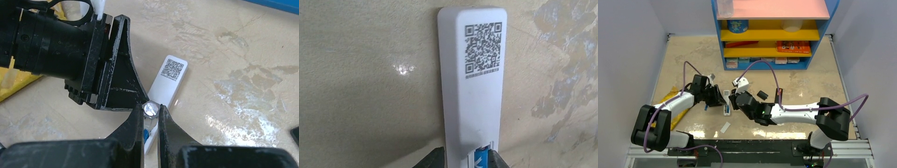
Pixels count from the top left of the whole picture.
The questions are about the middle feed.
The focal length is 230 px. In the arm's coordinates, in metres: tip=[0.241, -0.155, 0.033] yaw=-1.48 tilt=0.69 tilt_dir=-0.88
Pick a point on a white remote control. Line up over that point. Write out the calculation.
White remote control: pixel (474, 90)
Spot straight below the gripper: (463, 151)
Error right in the image ≈ 0.007 m
Error up in the image ≈ 0.042 m
Image right, in the arm's axes = (cos(yaw), sin(yaw)) = (cos(-1.48), sin(-1.48)) = (0.091, -0.996)
Image up, in the arm's axes = (-sin(yaw), cos(yaw)) = (0.996, 0.091)
Move = error right · image right + error up · image up = 0.007 · (0.091, -0.996) + 0.042 · (0.996, 0.091) = (0.042, -0.003) m
New position = tip + move = (0.241, -0.155) + (0.042, -0.003) = (0.283, -0.158) m
Length of the move = √(0.042² + (-0.003)²) = 0.042 m
Already lined up (within 0.02 m)? 0.042 ≥ 0.02, so no
